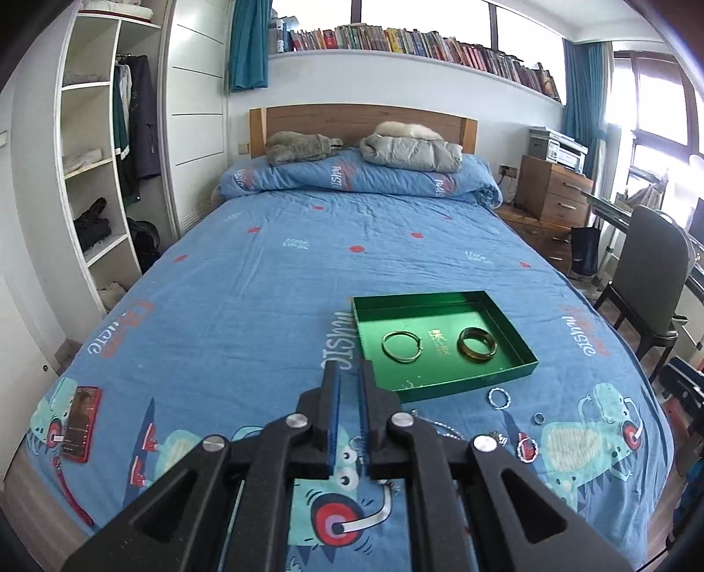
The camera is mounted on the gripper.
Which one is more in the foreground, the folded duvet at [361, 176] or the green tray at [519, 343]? The green tray
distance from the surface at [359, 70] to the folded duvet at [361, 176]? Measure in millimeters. 901 millimeters
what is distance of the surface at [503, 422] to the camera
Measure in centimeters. 32.0 centimeters
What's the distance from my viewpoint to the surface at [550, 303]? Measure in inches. 22.7 inches
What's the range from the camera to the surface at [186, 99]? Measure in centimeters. 100.9 centimeters
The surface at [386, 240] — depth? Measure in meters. 0.832 meters
